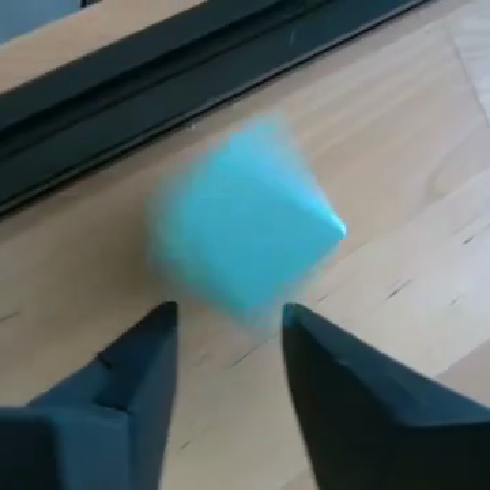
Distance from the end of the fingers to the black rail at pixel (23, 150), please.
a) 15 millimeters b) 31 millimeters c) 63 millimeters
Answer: c) 63 millimeters
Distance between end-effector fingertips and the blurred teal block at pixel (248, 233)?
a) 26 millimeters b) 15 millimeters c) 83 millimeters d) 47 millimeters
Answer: a) 26 millimeters
